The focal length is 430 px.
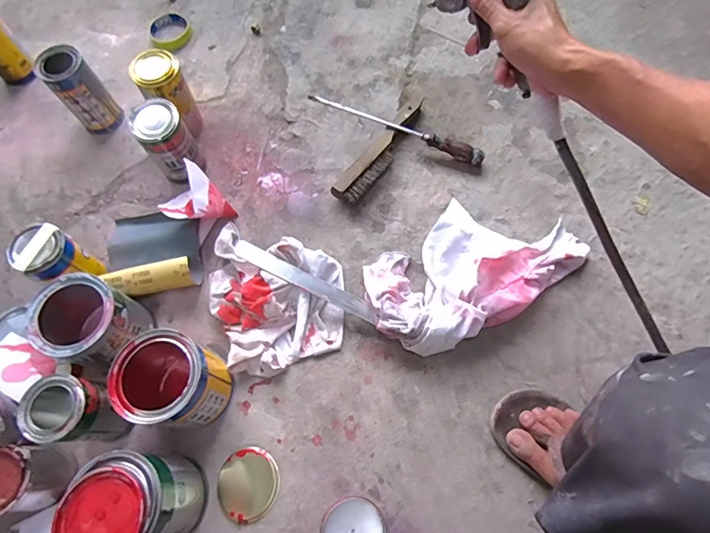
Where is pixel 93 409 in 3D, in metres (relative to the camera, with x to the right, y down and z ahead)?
(-0.303, 0.165, 0.500)

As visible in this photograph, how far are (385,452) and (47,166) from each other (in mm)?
724

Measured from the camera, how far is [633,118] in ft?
1.269

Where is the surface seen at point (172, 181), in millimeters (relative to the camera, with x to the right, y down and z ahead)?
(-309, -145, 730)

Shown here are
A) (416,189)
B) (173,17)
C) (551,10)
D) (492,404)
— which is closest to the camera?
(551,10)

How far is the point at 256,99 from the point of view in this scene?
0.789 m

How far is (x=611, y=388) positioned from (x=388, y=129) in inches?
21.89

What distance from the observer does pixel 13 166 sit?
74.0 cm

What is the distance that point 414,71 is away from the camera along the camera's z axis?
807 millimetres

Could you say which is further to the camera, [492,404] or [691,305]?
[691,305]

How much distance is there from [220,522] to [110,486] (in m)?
0.150

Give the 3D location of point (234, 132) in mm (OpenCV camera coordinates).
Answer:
(-216, -240, 773)

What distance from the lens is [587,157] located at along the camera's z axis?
74.5 centimetres

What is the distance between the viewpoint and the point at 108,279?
0.612 m

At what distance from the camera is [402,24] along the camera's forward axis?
0.843m

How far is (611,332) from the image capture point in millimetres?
641

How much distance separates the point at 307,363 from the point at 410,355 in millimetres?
146

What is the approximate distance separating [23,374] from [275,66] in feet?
2.103

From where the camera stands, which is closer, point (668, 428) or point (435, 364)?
point (668, 428)

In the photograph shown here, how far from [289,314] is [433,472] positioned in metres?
0.282

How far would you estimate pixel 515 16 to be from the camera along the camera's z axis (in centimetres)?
42.5

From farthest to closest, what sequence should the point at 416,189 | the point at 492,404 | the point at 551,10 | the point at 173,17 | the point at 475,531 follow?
the point at 173,17 > the point at 416,189 > the point at 492,404 > the point at 475,531 > the point at 551,10

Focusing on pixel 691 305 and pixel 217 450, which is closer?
pixel 217 450
